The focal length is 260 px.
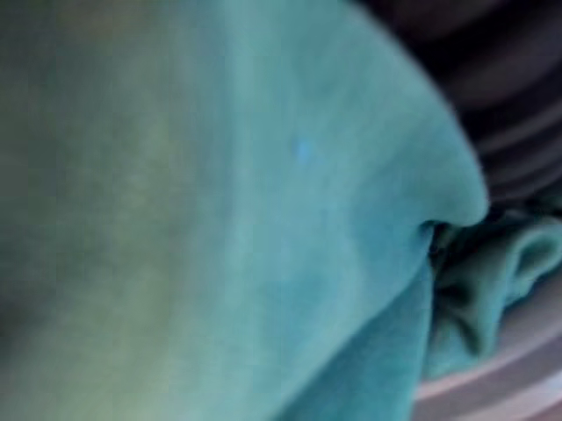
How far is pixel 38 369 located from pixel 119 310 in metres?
0.031

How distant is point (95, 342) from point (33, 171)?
0.231 feet

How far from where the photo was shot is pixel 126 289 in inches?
4.49

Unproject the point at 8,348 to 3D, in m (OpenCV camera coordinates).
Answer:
(-0.098, 0.045, 0.090)

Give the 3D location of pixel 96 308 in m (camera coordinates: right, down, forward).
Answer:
(-0.078, 0.037, 0.108)

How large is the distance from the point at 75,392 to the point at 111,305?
3.3 cm

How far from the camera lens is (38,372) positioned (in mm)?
95

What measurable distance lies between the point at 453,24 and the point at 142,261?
15.6 centimetres

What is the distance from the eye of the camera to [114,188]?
0.110 meters

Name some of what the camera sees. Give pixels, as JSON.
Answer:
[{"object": "cloth", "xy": [220, 227]}]

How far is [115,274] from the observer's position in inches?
4.41

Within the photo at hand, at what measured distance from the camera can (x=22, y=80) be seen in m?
0.094

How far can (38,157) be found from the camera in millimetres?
99

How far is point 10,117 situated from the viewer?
0.093 metres

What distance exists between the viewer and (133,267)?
0.378 feet
